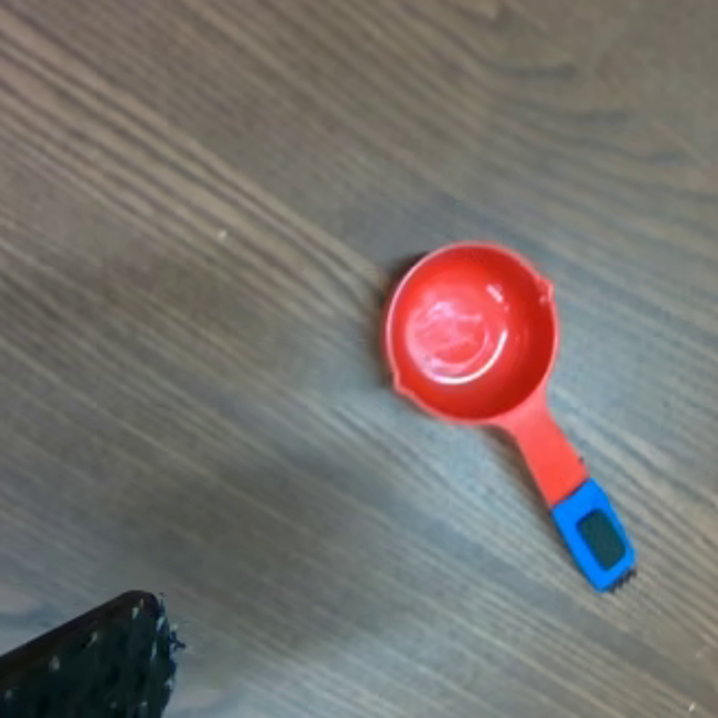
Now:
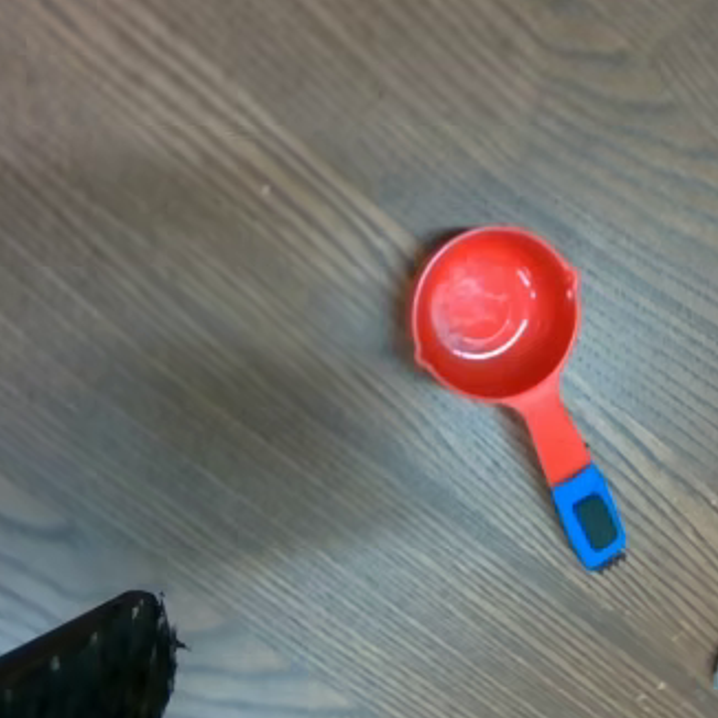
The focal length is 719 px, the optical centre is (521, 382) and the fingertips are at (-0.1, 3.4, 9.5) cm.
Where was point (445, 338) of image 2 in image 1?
[424, 365]
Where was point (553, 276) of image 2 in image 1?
[525, 287]
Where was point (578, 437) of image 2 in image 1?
[572, 452]
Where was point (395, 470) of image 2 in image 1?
[387, 509]
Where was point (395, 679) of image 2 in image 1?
out of view
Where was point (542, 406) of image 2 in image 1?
[531, 423]
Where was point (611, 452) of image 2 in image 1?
[607, 465]
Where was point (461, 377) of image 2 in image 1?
[444, 403]
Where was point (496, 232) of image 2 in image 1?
[462, 249]
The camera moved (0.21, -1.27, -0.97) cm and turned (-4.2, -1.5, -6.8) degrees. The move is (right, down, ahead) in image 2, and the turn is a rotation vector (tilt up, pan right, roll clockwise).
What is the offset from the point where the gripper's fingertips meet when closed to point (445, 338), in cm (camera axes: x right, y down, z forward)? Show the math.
Same point in image 1: (424, 365)
Lens distortion: small
Corrected for the turn = (424, 365) rotated by (4.2, 1.5, 6.8) degrees = (448, 302)
Shift in y = 302 - 338 = -36 px
Pixels from centre = 302 - 382 = -80 px
Depth = (focal length × move down - pixels from centre × move ahead) / shift = (719 × (-1.27) - (-80) × (-0.97)) / (-36) = (-913.13 - 77.6) / (-36) = -990.73 / (-36) = 27.5 cm
Right of the camera = (x - centre x) × depth / focal length = (445 - 521) × 27.5 / 719 = -2.9 cm
Down from the camera = (y - centre y) × depth / focal length = (338 - 382) × 27.5 / 719 = -1.7 cm
From the fingertips = (right, down, depth) - fingertips = (-2.9, -1.7, 27.5) - (-0.1, 3.4, 9.5) = (-2.8, -5.1, 18.0) cm
Is that point where the fingertips would close? no
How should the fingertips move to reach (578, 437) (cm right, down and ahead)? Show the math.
Same point in image 1: (572, 452)
Lens distortion: small
Corrected for the turn = (572, 452) rotated by (4.2, 1.5, 6.8) degrees = (585, 406)
Shift in y = 406 - 437 = -31 px
Pixels from centre = 406 - 382 = 24 px
Depth = (focal length × move down - pixels from centre × move ahead) / shift = (719 × (-1.27) - 24 × (-0.97)) / (-31) = (-913.13 - (-23.28)) / (-31) = -889.85 / (-31) = 28.7 cm
Right of the camera = (x - centre x) × depth / focal length = (578 - 521) × 28.7 / 719 = 2.3 cm
Down from the camera = (y - centre y) × depth / focal length = (437 - 382) × 28.7 / 719 = 2.2 cm
From the fingertips = (right, down, depth) - fingertips = (2.3, 2.2, 28.7) - (-0.1, 3.4, 9.5) = (2.4, -1.2, 19.2) cm
Is that point where the fingertips would close? no
